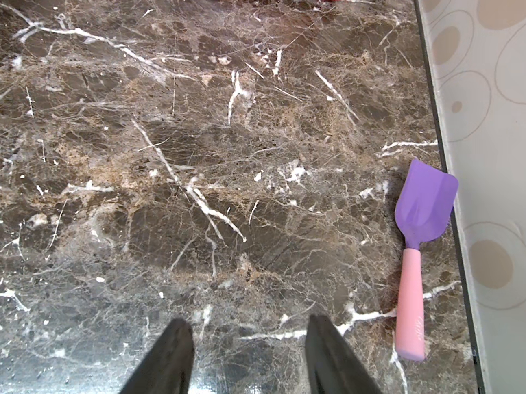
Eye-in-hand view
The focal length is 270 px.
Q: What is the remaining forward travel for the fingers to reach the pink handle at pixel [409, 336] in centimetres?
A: 11.0
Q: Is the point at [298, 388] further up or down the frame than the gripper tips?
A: down
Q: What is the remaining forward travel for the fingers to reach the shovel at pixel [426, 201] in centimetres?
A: 21.2
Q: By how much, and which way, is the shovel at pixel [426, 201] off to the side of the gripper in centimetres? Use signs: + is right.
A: +20.4
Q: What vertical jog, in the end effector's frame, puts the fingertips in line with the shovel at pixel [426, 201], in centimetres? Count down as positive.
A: +8.0
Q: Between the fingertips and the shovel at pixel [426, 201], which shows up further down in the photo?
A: the fingertips
